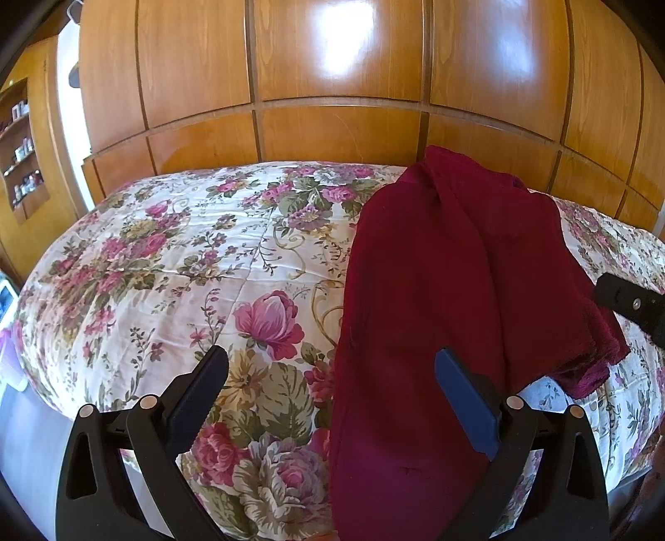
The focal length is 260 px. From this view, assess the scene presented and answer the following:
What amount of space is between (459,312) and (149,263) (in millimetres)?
356

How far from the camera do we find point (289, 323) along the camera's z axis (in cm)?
21.0

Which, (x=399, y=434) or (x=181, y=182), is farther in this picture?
(x=181, y=182)

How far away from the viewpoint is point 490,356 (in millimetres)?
164

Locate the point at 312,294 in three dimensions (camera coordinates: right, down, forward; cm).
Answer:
(-1.8, 1.5, 23.5)

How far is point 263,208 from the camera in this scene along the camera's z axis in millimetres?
361

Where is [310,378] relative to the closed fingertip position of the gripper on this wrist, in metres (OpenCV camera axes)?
(-0.016, 0.036, 0.041)

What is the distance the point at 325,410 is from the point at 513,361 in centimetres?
15.4

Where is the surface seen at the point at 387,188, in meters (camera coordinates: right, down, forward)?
(0.072, -0.117, 0.315)

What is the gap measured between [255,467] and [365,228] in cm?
23.4

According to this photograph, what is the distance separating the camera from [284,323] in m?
0.21

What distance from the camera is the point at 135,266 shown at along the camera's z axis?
10.51 inches

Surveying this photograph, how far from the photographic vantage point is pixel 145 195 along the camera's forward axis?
1.402 feet

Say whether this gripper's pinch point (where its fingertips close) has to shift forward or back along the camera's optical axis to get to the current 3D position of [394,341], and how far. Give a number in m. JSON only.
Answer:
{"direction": "forward", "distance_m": 0.045}

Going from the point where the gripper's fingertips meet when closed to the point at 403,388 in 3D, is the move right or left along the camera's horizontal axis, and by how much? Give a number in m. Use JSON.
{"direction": "right", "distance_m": 0.046}

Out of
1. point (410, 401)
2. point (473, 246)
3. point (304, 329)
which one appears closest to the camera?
point (410, 401)

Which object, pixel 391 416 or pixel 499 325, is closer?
pixel 391 416

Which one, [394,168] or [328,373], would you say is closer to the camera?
[328,373]

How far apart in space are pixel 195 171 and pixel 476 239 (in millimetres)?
630

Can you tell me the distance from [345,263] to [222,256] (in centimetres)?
14.4

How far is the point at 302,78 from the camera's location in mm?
435

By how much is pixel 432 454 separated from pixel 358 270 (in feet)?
0.51

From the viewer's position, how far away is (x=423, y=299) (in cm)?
20.2

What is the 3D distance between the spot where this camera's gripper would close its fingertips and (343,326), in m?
0.06

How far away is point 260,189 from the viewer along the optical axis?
0.41m

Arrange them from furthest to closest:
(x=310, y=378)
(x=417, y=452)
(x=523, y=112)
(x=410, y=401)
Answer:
(x=523, y=112)
(x=310, y=378)
(x=410, y=401)
(x=417, y=452)

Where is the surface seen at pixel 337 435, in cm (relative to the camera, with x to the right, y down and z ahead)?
(0.3, 9.2, 13.1)
